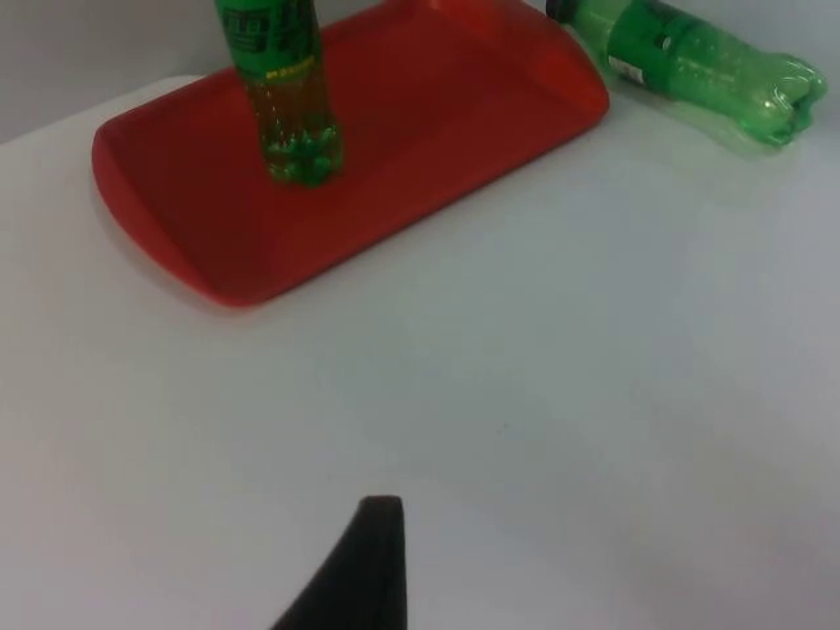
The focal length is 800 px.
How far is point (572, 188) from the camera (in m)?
0.588
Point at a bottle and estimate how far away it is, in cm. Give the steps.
Position in the image: (272, 36)
Edges: (248, 96), (324, 80)
Size in pixels = sqrt((324 - 248)**2 + (96 - 80)**2) = 78 px
True size ~ 5.3 cm
Distance = focal length * true size / size in pixels = 800 * 5.3 / 78 = 54.4 cm
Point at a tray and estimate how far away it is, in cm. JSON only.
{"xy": [453, 91], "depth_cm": 67.3}
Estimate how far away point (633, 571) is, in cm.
40.3
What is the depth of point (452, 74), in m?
0.688
